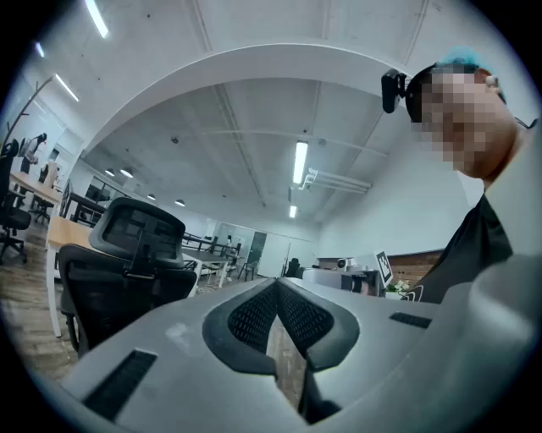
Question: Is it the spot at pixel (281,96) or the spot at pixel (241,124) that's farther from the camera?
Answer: spot at pixel (241,124)

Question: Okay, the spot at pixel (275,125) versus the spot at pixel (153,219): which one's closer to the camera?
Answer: spot at pixel (153,219)

